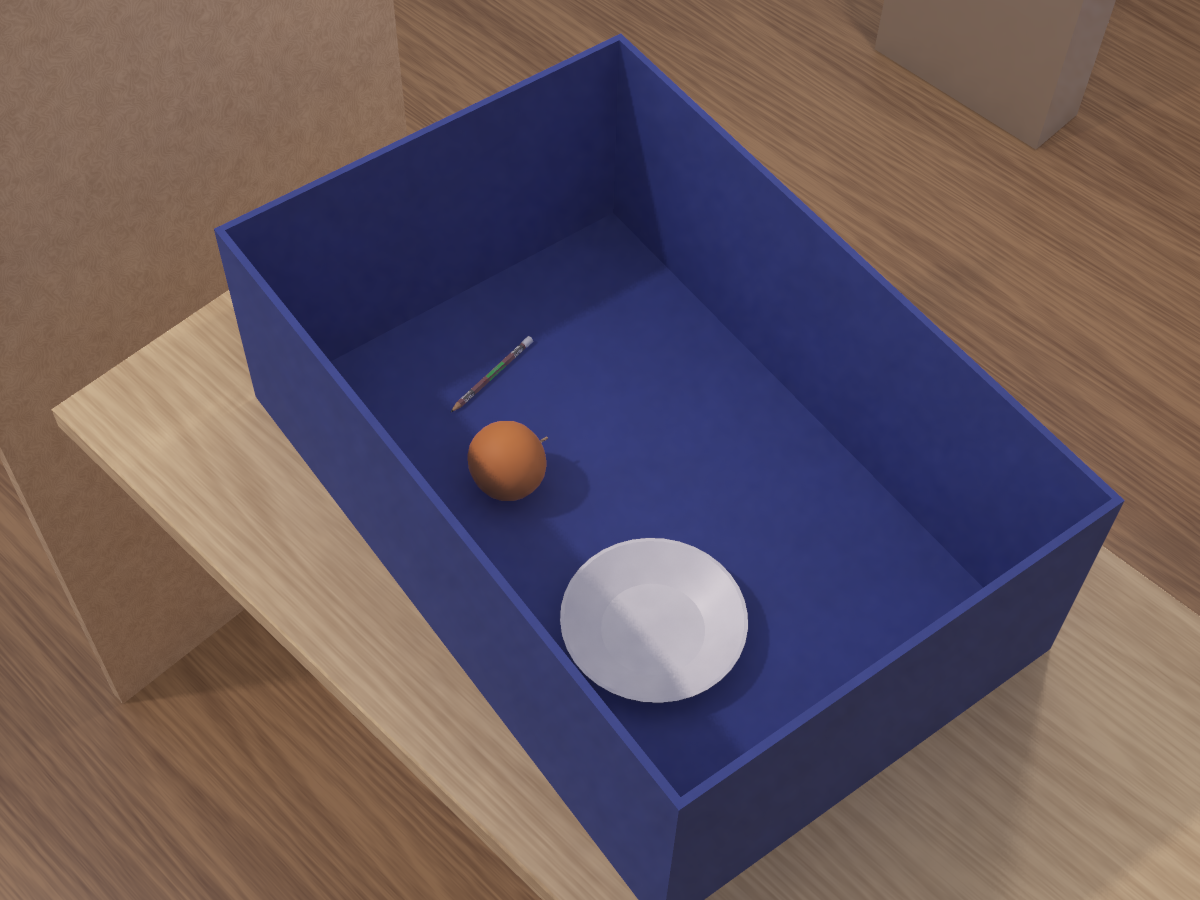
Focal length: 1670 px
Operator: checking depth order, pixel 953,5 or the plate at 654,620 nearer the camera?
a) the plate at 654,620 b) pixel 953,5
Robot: a
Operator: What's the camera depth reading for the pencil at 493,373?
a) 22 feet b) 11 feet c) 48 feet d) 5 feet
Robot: d
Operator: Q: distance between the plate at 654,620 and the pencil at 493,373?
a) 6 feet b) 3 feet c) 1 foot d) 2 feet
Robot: c
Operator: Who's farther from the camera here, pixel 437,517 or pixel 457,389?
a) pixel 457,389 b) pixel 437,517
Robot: a
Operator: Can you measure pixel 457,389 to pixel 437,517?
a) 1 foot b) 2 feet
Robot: a
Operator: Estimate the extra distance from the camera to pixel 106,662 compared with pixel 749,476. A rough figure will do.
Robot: 2 feet.
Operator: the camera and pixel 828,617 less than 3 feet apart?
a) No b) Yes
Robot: a
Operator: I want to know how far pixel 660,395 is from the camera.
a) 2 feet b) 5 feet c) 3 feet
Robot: b
